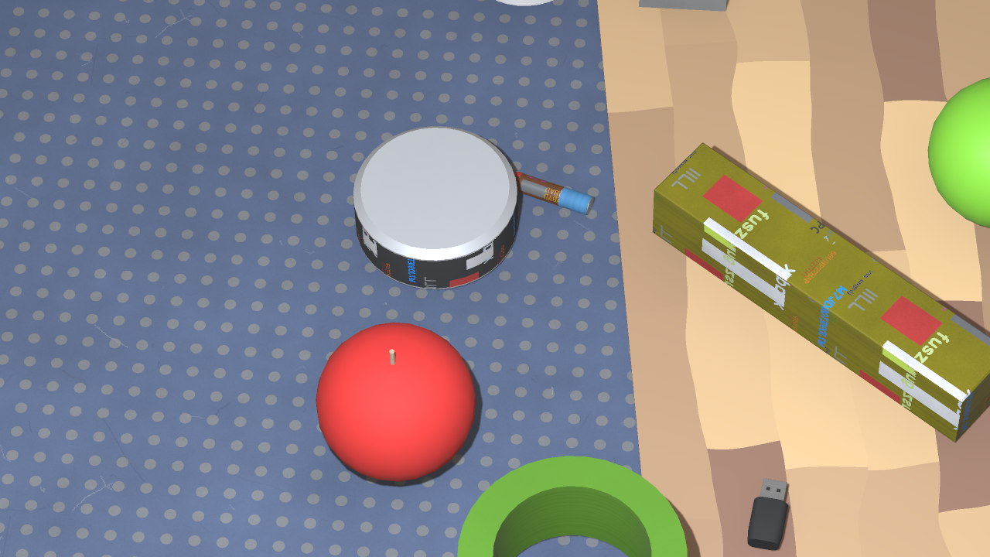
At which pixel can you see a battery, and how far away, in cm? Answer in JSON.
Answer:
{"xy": [554, 193], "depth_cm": 183.9}

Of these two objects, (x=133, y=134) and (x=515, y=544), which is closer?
(x=515, y=544)

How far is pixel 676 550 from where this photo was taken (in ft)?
5.489

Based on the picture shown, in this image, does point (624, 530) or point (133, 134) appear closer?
point (624, 530)

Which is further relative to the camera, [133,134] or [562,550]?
[133,134]

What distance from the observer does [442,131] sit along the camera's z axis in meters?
1.832

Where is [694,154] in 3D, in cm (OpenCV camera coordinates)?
(10.3, -6.4, 181.1)

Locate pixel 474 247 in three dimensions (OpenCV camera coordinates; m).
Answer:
(-0.010, -0.016, 1.794)

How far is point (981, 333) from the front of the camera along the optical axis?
1747 millimetres

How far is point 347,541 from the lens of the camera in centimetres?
173.7

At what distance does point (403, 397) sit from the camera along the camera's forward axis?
1701mm

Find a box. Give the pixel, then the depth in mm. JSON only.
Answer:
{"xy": [826, 290], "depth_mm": 1763}

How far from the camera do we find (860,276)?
176.8cm

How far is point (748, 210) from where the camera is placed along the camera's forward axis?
179.1 cm

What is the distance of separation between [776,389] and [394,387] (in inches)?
8.12

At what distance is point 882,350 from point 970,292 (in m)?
0.086

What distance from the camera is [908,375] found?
174.6 centimetres

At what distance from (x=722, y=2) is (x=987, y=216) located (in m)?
0.208

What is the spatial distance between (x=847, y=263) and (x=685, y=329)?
91 mm
